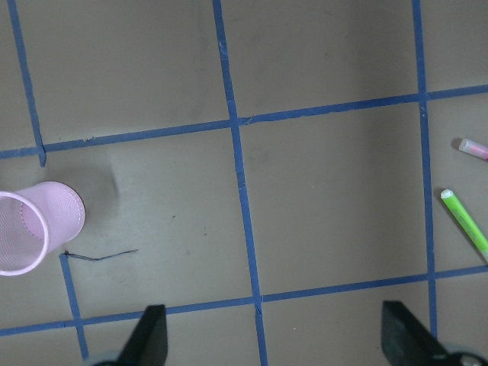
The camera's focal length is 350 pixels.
move to the pink pen in tool frame = Right: 0.278 metres, then up: 0.068 metres, then forward: 0.297 metres
